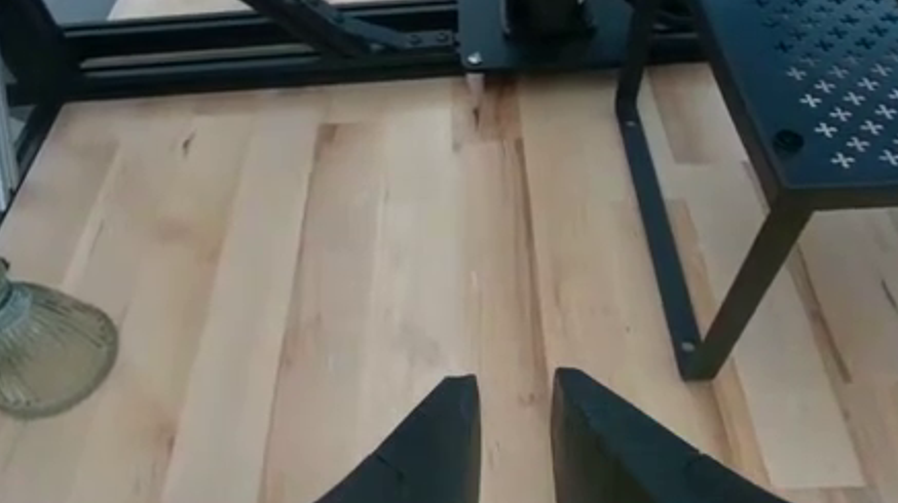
fingertips to the olive-gold holder at [11, 329] along approach axis: 188 millimetres
the olive-gold holder at [11, 329] side relative to gripper (left/right): left
